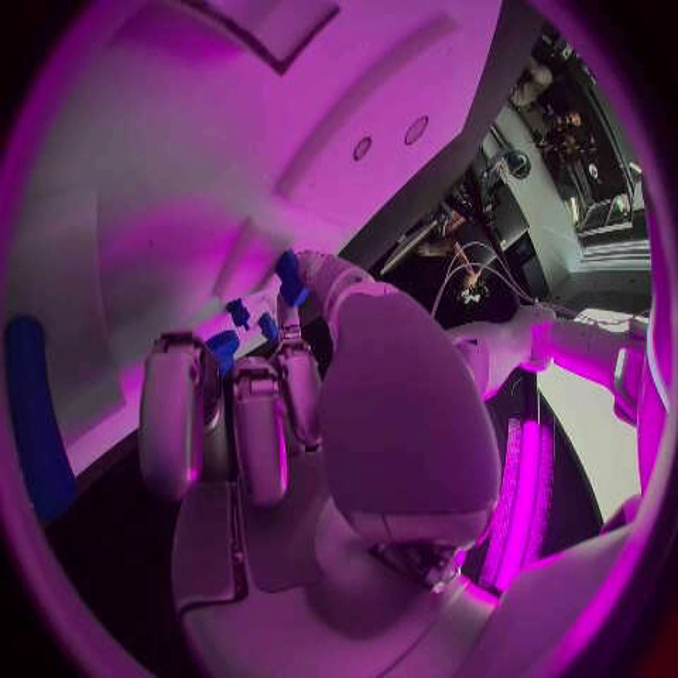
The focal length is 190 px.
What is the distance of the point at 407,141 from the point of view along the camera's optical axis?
0.100 metres

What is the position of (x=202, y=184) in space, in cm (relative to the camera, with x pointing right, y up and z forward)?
(-4.6, 4.4, 5.0)

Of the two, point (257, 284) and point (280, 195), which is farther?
point (257, 284)

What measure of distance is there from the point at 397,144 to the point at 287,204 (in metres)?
0.081

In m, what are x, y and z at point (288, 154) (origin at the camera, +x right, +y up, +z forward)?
(-0.019, 0.063, 0.066)

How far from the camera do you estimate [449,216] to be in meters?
0.942

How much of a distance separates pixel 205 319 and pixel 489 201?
0.628m

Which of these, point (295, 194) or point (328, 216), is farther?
point (328, 216)

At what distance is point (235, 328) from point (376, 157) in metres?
0.174

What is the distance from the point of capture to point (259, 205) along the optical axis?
0.259 feet

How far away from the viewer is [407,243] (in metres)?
1.329

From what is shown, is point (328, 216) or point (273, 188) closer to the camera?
point (273, 188)

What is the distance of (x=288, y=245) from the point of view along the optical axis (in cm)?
12.5

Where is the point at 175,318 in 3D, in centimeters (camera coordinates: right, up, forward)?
(-9.2, 1.0, 9.0)

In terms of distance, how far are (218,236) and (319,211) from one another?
68 millimetres

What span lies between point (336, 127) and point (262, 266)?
81 mm

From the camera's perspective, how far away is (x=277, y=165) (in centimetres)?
6.8

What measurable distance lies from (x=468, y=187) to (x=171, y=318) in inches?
25.51

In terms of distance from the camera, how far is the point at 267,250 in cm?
11.1

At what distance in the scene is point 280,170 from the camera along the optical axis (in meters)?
0.071

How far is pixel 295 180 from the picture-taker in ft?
0.254
